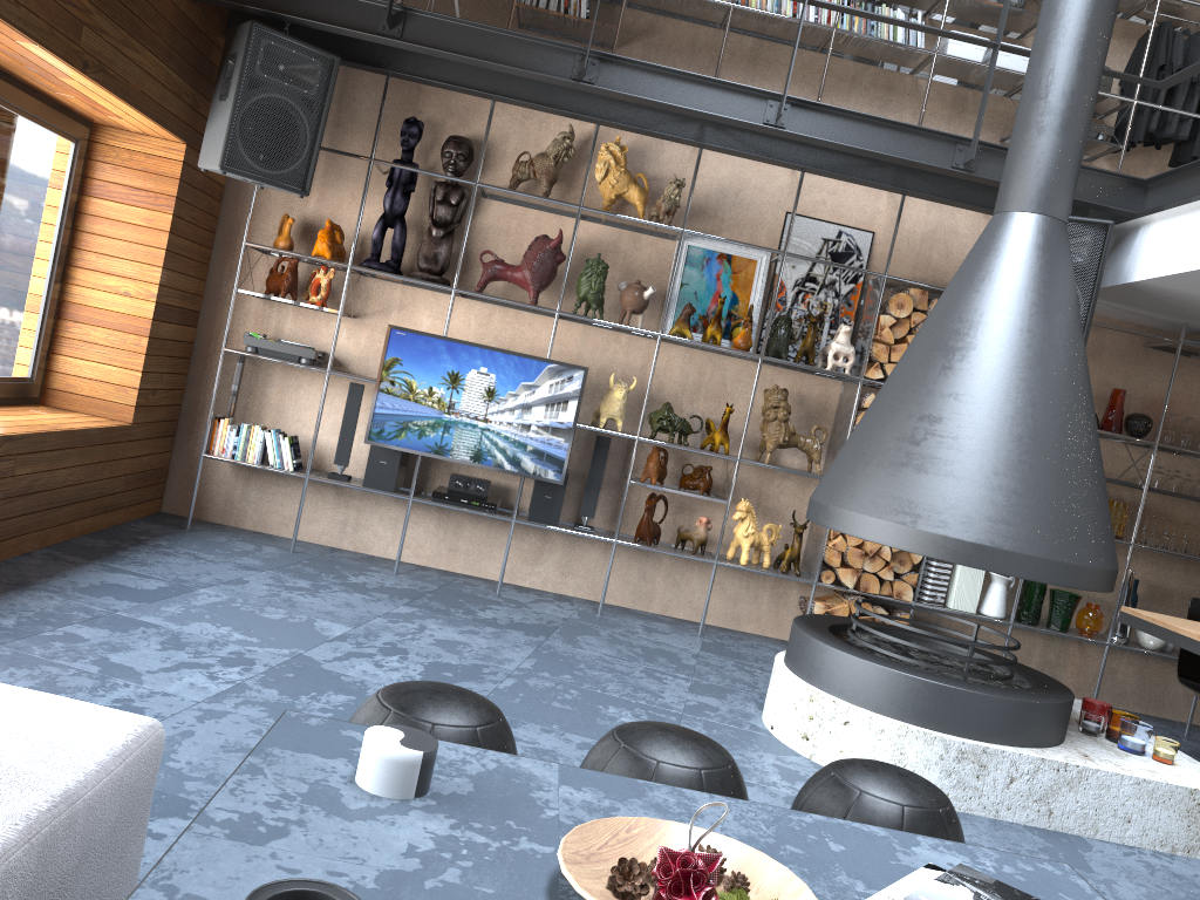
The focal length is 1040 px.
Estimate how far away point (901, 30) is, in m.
5.688
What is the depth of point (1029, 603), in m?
5.824
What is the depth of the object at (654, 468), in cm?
577.7
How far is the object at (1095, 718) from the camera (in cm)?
428.9
